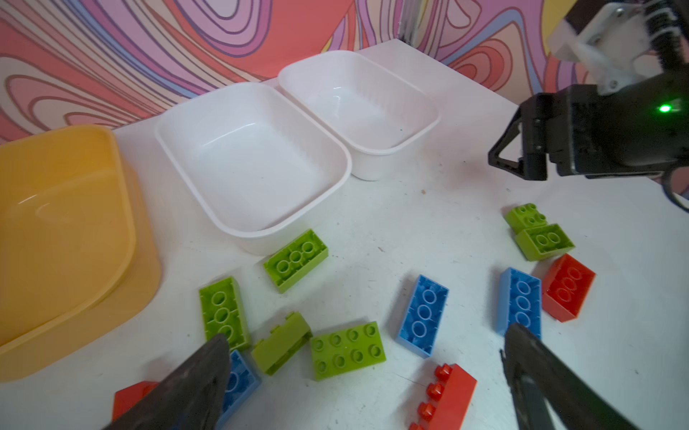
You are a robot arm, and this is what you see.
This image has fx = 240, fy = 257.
Prompt: In the wrist view, how should the gripper be shifted to sit in line with the blue lego near (242, 382)? Report lengths in centimetres. Return JSON. Use signs: + is right and down.
Response: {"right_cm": -8.5, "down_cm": 12.2}

Prompt: lateral delta fingertips to the yellow tub near (80, 266)
Report lengths in centimetres. Return JSON. Count right as positive.
Response: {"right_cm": -28.8}

Prompt: Operator check: the red lego near (568, 281) left or right of TCP? Return JSON.
Response: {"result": "right"}

Prompt: Let me know the depth of the blue lego near (242, 382). Report lengths in centimetres. Return JSON.
Response: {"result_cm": 20.0}

Prompt: For the next grasp on the blue brick near (417, 335), shift left or shift right? Return JSON.
Response: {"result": "right"}

Prompt: how much further does the gripper need to advance to be level with the blue brick near (417, 335)
Report lengths in centimetres. Return JSON.
Response: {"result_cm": 8.7}

Prompt: Going 9 centimetres along the direction the fingers point: short of the red lego near (568, 281) still? Return JSON.
Response: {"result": true}

